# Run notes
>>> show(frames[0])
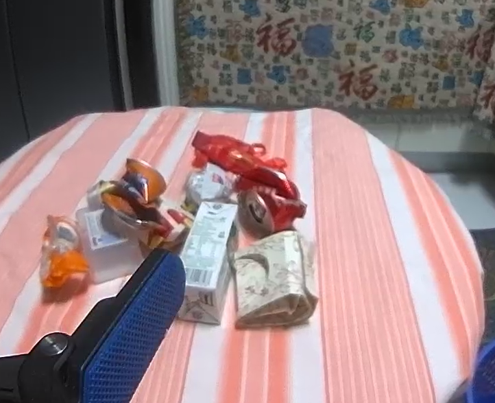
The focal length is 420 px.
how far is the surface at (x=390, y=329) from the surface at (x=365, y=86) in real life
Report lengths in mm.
Approximately 979 mm

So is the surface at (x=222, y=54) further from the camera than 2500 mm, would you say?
No

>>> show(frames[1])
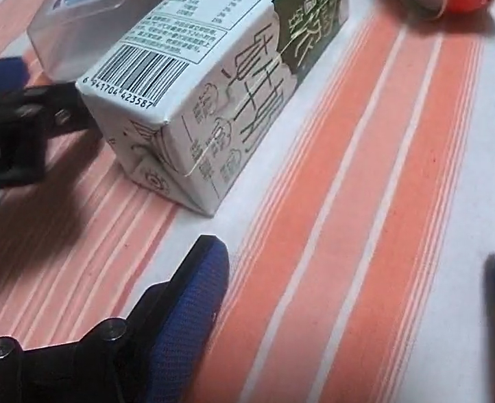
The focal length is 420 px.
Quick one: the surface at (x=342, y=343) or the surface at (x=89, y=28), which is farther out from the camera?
The surface at (x=89, y=28)

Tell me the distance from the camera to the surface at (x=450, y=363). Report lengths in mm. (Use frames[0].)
Approximately 309 mm

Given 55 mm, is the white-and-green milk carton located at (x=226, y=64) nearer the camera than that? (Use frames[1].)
No

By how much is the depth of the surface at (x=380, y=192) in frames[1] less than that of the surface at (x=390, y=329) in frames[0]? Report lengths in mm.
219 mm

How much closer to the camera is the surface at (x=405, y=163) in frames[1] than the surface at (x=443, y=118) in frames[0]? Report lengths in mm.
1098 mm

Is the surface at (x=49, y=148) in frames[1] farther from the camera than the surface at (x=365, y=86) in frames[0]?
No

